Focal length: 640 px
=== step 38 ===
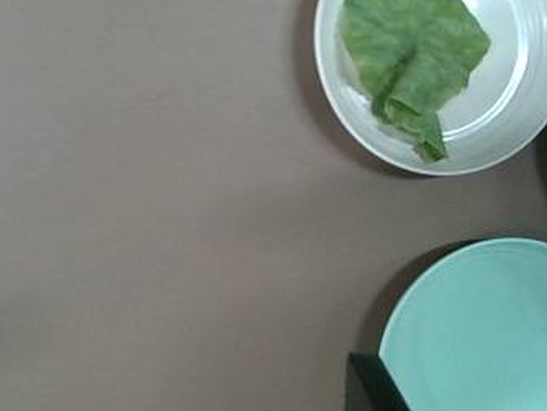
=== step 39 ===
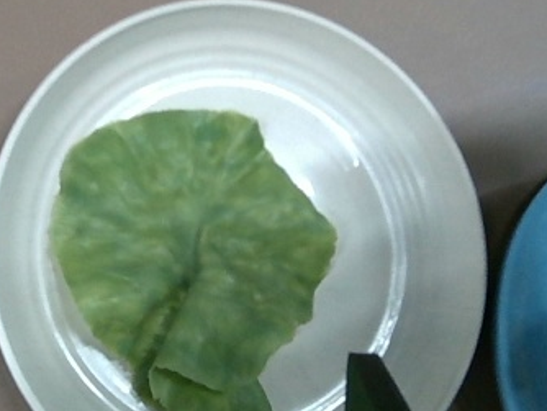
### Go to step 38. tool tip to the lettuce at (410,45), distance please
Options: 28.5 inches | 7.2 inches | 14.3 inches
14.3 inches

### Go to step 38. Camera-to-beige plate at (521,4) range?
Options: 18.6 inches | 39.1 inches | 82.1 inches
18.6 inches

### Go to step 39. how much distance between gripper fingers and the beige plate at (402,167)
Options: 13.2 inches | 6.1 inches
6.1 inches

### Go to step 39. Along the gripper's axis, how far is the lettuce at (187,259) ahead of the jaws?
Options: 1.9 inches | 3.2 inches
3.2 inches

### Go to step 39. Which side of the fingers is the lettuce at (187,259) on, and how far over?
0.2 inches to the right

